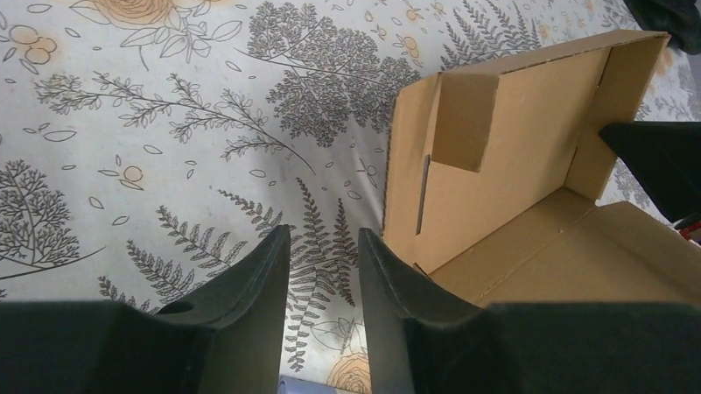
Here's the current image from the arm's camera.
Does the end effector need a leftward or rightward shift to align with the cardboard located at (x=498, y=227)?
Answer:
Right
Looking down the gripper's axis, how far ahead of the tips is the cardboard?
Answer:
Approx. 2.9 inches
